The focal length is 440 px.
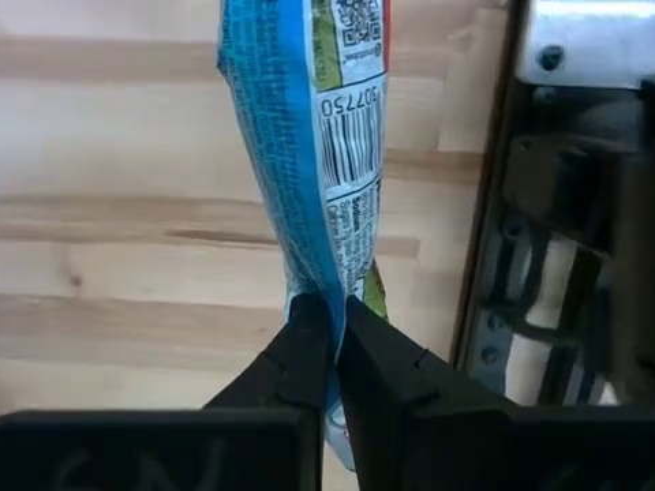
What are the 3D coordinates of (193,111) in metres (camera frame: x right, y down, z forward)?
(-0.062, -0.062, 0.202)

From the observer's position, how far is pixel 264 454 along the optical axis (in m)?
0.036

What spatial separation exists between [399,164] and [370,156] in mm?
125

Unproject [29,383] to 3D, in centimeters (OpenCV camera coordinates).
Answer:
(-17.9, 8.3, 25.5)

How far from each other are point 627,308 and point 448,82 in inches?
5.12

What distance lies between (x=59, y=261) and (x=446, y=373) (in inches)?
8.89

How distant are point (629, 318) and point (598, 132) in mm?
60

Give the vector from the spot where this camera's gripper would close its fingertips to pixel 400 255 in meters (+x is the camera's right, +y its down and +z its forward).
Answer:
(0.033, -0.013, 0.119)

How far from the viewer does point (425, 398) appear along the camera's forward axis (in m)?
0.061

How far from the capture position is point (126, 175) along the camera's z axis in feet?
0.697

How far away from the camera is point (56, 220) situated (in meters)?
0.220

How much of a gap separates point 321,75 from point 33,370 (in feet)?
0.870

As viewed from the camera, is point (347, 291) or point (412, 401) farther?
point (347, 291)

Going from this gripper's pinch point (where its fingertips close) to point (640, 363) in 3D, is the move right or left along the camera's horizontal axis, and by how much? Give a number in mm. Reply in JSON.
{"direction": "right", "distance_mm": 66}

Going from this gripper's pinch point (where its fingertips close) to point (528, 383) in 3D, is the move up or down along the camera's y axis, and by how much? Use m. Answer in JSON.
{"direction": "down", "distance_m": 0.055}

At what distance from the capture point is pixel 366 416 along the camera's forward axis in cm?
8.0

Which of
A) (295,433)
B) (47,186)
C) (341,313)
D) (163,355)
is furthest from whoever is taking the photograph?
(163,355)

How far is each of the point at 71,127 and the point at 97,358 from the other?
5.11 inches

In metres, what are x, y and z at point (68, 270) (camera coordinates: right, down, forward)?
(-0.139, 0.013, 0.229)

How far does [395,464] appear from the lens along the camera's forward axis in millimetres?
66

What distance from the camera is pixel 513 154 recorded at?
0.566 feet

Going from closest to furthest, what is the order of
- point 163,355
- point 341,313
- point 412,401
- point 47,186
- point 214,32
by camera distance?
point 412,401
point 341,313
point 214,32
point 47,186
point 163,355

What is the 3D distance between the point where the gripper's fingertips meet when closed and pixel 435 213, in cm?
12.6

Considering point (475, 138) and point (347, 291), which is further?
point (475, 138)

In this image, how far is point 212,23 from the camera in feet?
0.622

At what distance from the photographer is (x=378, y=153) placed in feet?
0.311

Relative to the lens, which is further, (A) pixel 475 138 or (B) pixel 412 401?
(A) pixel 475 138
